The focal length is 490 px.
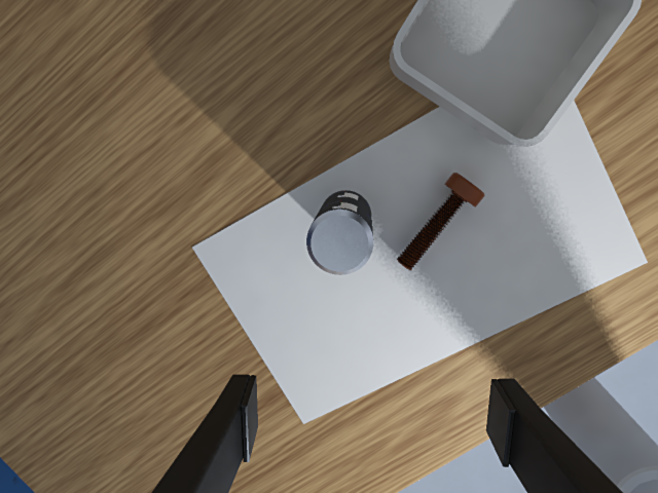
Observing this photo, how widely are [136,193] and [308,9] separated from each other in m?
0.259

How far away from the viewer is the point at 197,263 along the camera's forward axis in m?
0.539

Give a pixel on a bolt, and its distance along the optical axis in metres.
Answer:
(441, 218), 0.481 metres

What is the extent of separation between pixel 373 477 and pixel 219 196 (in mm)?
374

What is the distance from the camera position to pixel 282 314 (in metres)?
0.544

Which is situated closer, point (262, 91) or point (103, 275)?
point (262, 91)

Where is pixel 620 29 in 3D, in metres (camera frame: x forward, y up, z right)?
(0.396, 0.175, 0.235)

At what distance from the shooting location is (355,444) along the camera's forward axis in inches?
22.70

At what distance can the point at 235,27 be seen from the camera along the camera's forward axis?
0.480 m

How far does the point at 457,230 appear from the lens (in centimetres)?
50.9

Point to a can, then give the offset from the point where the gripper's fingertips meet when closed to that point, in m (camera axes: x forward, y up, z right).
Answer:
(341,233), offset (0.217, 0.062, -0.005)

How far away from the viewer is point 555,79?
46.6 centimetres

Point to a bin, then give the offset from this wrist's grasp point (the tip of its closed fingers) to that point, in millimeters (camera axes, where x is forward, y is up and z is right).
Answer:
[507,59], offset (301, 229, 154)

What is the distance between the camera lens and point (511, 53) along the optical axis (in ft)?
1.521

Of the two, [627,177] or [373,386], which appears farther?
[373,386]

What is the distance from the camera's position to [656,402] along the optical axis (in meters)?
1.308

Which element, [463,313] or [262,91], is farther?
[463,313]

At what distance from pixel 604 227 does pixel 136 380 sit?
0.540 m

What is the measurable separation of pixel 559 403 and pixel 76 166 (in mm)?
699

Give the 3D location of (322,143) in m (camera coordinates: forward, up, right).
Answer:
(0.500, 0.105, -0.007)
